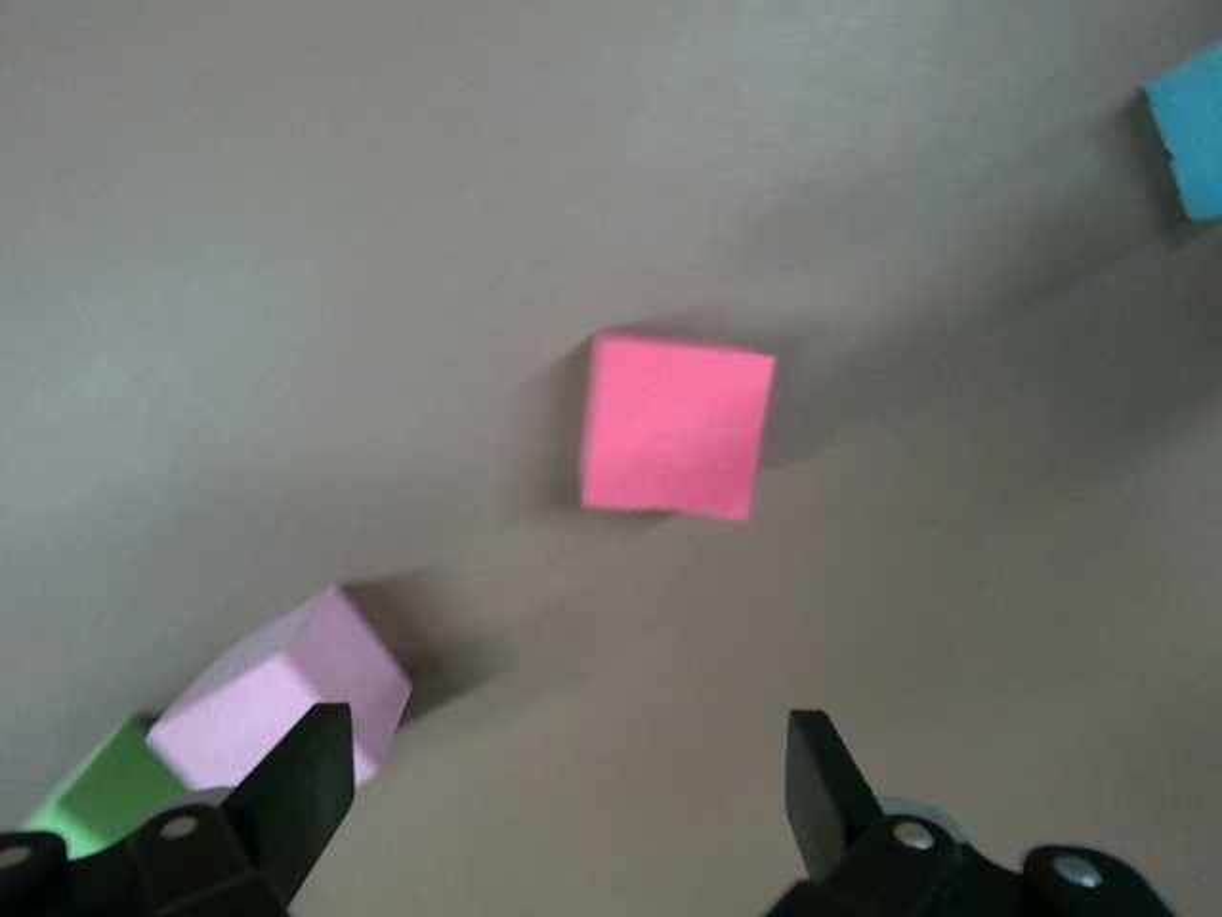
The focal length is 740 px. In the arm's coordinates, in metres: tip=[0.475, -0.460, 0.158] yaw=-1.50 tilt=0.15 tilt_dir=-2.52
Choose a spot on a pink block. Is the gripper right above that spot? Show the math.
Pink block: pixel (316, 654)
Going straight down, the gripper lands at: (563, 529)
Error right in the picture ~ -0.096 m
Error up in the picture ~ -0.031 m
Picture right, in the arm's axes = (cos(yaw), sin(yaw)) = (cos(-1.50), sin(-1.50)) = (0.071, -0.997)
Picture up, in the arm's axes = (-sin(yaw), cos(yaw)) = (0.997, 0.071)
Move = error right * picture right + error up * picture up = -0.096 * (0.071, -0.997) + (-0.031) * (0.997, 0.071) = (-0.038, 0.094) m
Target = tip + move = (0.475, -0.460) + (-0.038, 0.094) = (0.437, -0.366) m
Distance to move = sqrt((-0.038)**2 + 0.094**2) = 0.101 m
Lined up (within 0.02 m)? 0.101 >= 0.02, so no
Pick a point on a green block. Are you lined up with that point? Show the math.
Green block: pixel (121, 788)
Going straight down, the gripper lands at: (563, 529)
Error right in the picture ~ -0.185 m
Error up in the picture ~ -0.092 m
Picture right, in the arm's axes = (cos(yaw), sin(yaw)) = (cos(-1.50), sin(-1.50)) = (0.071, -0.997)
Picture up, in the arm's axes = (-sin(yaw), cos(yaw)) = (0.997, 0.071)
Move = error right * picture right + error up * picture up = -0.185 * (0.071, -0.997) + (-0.092) * (0.997, 0.071) = (-0.105, 0.178) m
Target = tip + move = (0.475, -0.460) + (-0.105, 0.178) = (0.370, -0.282) m
Distance to move = sqrt((-0.105)**2 + 0.178**2) = 0.207 m
Lined up (within 0.02 m)? 0.207 >= 0.02, so no
